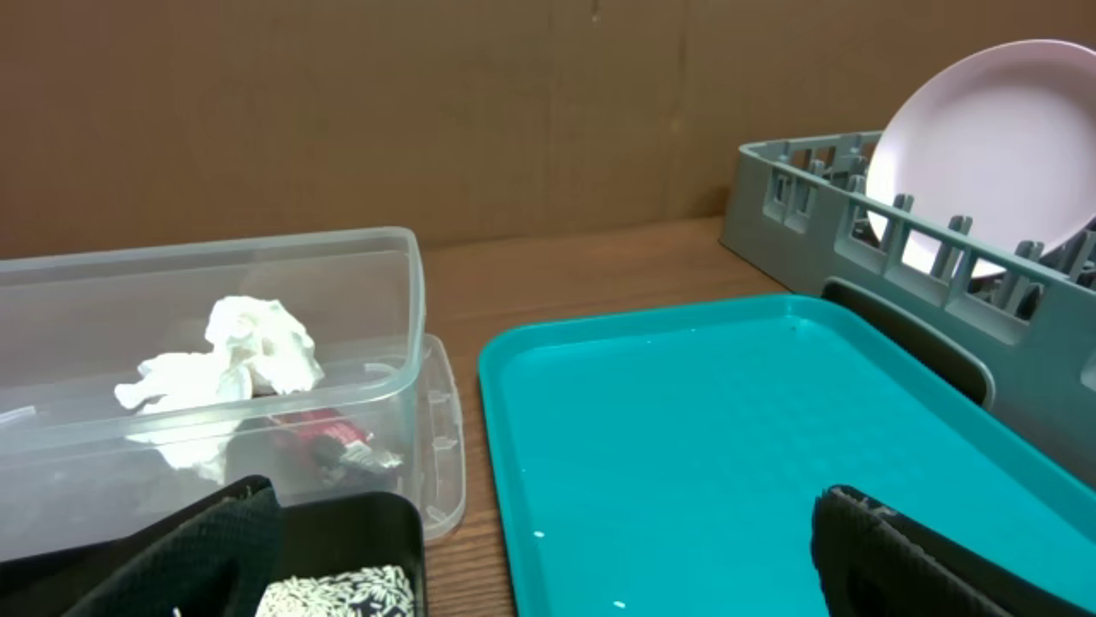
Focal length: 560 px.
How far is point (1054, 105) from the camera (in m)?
0.406
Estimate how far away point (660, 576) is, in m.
0.264
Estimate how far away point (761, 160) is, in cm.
53.4
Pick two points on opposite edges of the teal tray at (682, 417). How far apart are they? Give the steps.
Real size ≈ 30.8 cm
Edges: (494, 462), (1035, 450)
Size in pixels = √((1035 - 494)² + (462 - 450)²) = 541 px
